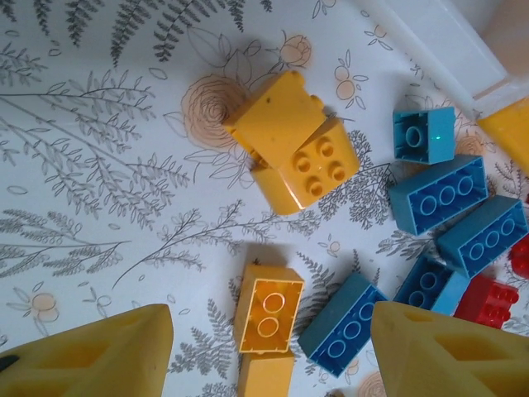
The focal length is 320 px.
[request] With the camera turning rightward, would whatever is at the centre of the current view leave the shot later or earlier than the blue brick @ 431,198?
1: later 2: earlier
[reply] 2: earlier
[request] If the orange-yellow brick @ 270,289 were nudged slightly to the left from the camera's view, would the orange-yellow brick @ 270,289 and the blue brick @ 431,198 end up closer together or further apart?
1: closer together 2: further apart
[reply] 2: further apart
